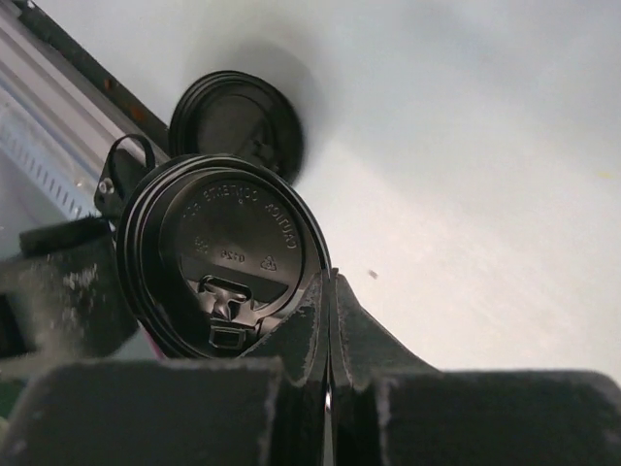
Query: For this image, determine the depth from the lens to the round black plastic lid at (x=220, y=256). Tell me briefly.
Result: Estimated at 173 mm.
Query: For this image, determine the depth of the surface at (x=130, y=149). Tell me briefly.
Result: Estimated at 369 mm.
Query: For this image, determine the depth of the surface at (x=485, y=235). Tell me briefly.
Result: Estimated at 250 mm.
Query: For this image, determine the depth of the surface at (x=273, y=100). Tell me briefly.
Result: Estimated at 261 mm.
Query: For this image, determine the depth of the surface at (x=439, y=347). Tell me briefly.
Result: Estimated at 286 mm.
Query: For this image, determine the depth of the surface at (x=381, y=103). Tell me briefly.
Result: Estimated at 258 mm.
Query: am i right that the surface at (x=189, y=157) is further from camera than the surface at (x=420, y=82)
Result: nope
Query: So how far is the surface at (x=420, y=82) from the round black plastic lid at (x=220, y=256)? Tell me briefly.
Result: 159 mm or so.
